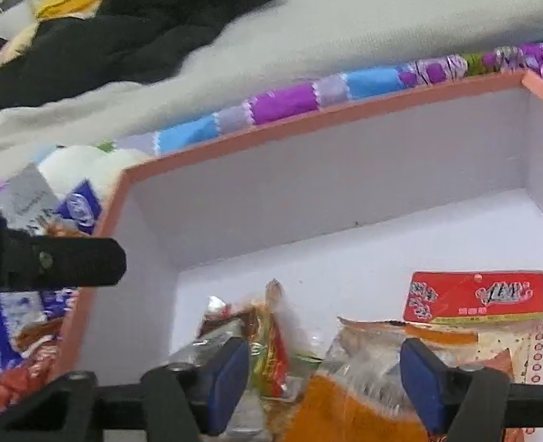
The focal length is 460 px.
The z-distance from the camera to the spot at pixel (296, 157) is 352 mm.
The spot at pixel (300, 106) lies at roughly 509 mm from the camera.
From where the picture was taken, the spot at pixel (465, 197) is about 377 mm away.
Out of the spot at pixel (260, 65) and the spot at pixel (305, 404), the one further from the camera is the spot at pixel (260, 65).
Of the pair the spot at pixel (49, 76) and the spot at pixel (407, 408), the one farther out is the spot at pixel (49, 76).
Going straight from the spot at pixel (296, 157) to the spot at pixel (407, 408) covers 213 mm.
